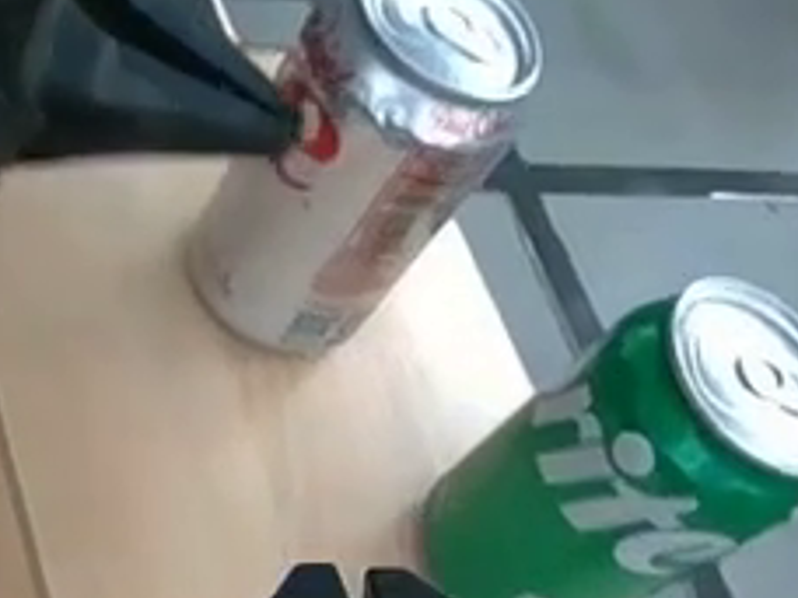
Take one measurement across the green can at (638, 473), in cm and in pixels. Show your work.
Physical size ≈ 5.7 cm
Edges: (563, 385), (713, 561)
Size in the image = √((713 - 563)² + (561 - 385)²) = 231 px
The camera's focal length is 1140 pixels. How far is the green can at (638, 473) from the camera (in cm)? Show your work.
Distance = focal length × physical size / size in the image = 1140 × 5.7 / 231 = 28.1 cm
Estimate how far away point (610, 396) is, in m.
0.277
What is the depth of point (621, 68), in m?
2.340
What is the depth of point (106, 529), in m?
0.325
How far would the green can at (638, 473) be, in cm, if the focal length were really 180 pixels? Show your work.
Distance = focal length × physical size / size in the image = 180 × 5.7 / 231 = 4.4 cm
